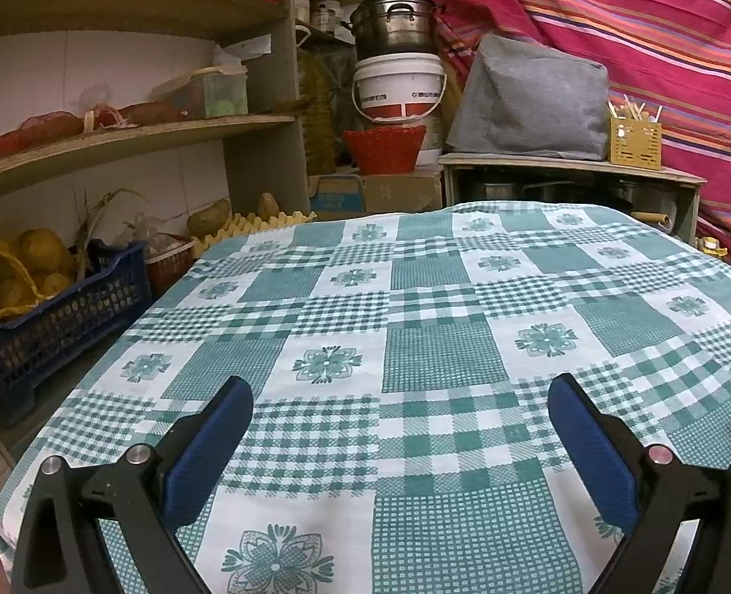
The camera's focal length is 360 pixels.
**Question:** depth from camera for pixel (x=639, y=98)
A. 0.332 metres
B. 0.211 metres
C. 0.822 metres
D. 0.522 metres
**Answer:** C

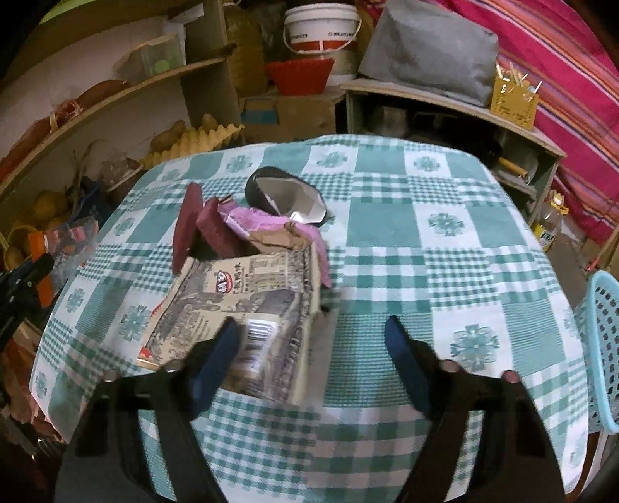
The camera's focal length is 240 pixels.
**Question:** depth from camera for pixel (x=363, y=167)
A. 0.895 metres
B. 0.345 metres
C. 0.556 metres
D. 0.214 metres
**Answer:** B

